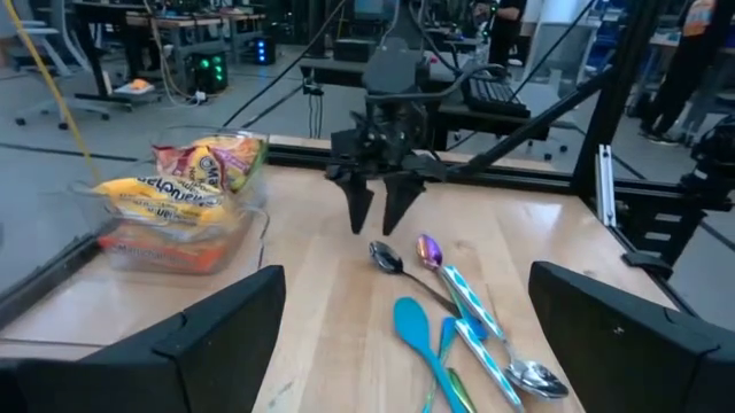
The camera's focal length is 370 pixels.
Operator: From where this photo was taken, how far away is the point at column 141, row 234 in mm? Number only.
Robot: 408
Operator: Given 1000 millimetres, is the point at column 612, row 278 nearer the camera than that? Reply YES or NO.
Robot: YES
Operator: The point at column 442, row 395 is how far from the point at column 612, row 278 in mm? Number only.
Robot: 315
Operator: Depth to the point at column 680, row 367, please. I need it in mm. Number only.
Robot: 60
